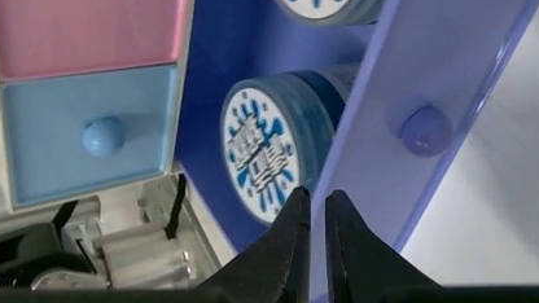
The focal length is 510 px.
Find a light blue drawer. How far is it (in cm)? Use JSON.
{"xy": [83, 134], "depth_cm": 24.2}
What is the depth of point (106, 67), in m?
0.228
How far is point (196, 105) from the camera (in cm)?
32.5
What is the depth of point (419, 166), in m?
0.214
